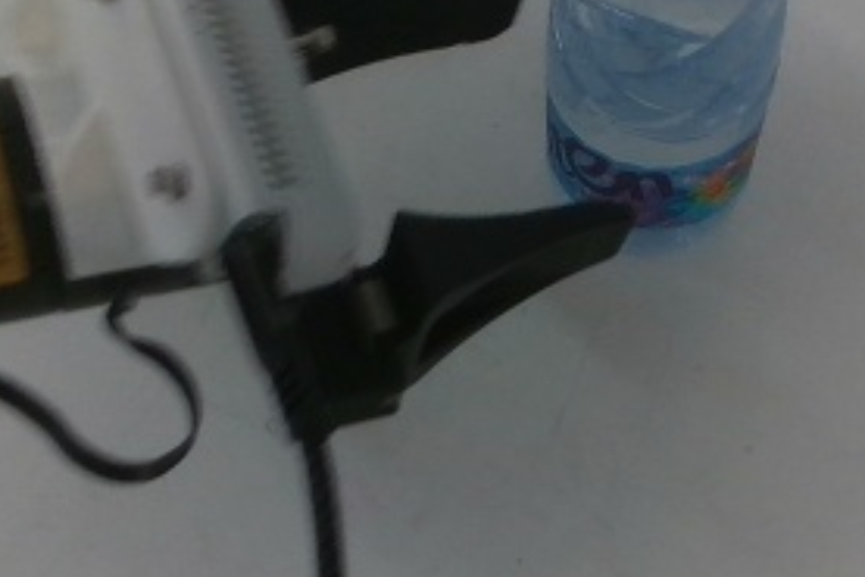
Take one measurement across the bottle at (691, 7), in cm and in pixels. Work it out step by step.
True size ≈ 5.8 cm
Edges: (551, 7), (785, 7)
Apparent size = 785 - 551 = 234 px
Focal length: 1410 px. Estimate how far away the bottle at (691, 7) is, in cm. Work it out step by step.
Depth = focal length × true size / apparent size = 1410 × 5.8 / 234 = 34.9 cm
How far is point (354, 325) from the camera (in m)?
0.310
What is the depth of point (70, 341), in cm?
44.3
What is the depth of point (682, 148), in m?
0.383
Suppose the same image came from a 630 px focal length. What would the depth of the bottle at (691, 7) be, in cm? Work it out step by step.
Depth = focal length × true size / apparent size = 630 × 5.8 / 234 = 15.6 cm
